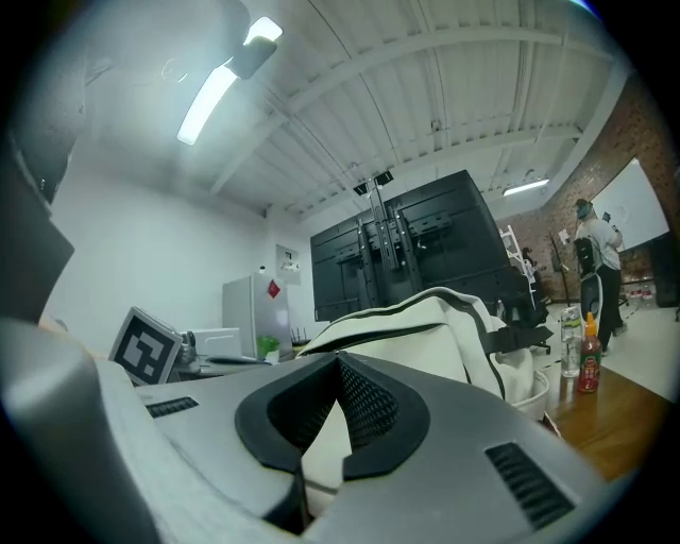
Q1. Camera distance of pixel 353,232 (m)?
A1. Roughly 1.06 meters.

Q2. Can you tell me which is farther away, pixel 301,243 or pixel 249,186?
A2. Pixel 301,243.

Q3. Tell me the distance from the viewpoint to pixel 291,217. Measure in m.
A3. Roughly 2.79 meters.

Q4. Camera distance of pixel 301,267 (m)?
A4. Roughly 2.66 meters.

Q5. What's farther from the viewpoint: pixel 294,268 or pixel 358,254?
A5. Pixel 294,268.

